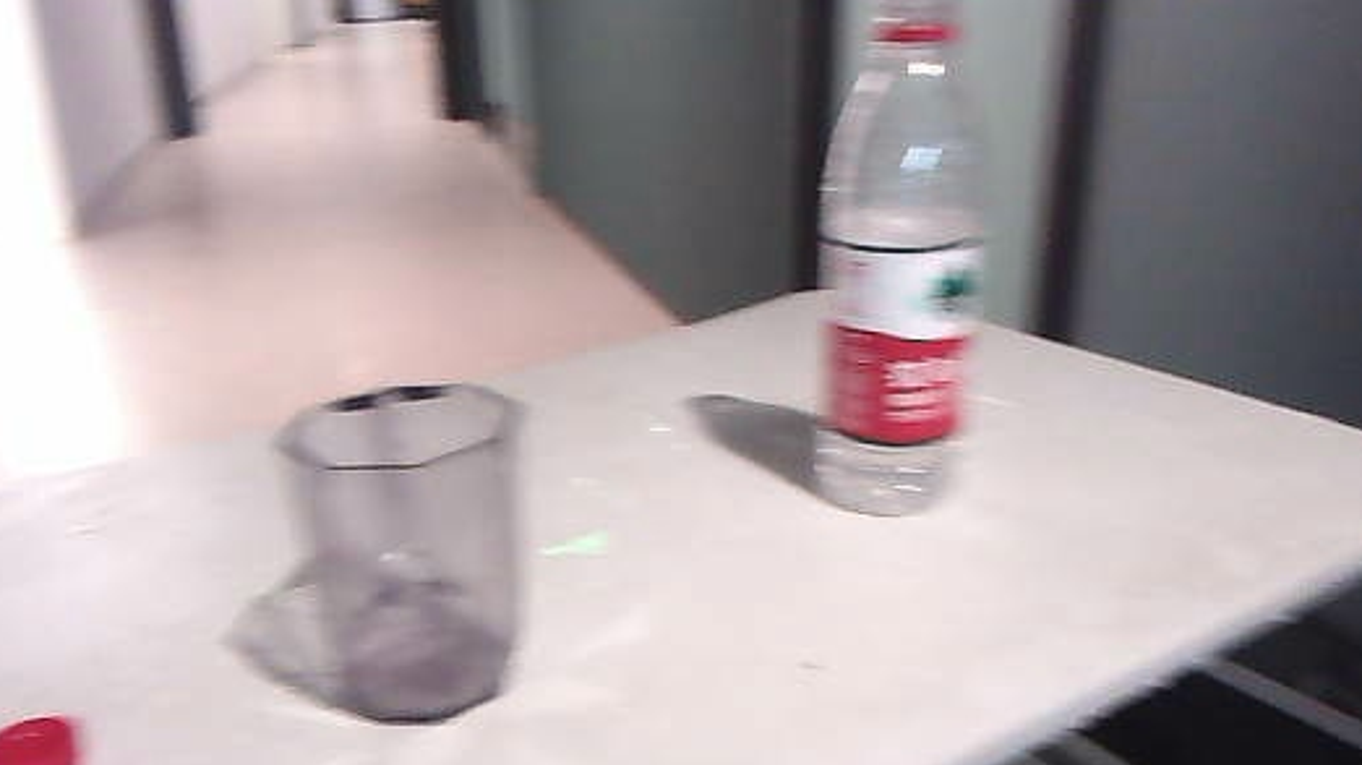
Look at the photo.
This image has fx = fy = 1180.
The mug: how wide in centimetres? Digits only.
7.2

The cap at (x=24, y=758) is how far from the bottle at (x=896, y=270) in centimetres? Digits only.
38.1

closer to camera: the bottle or the cap?
cap

the depth at the mug in centimetres? Digits only.
39.4

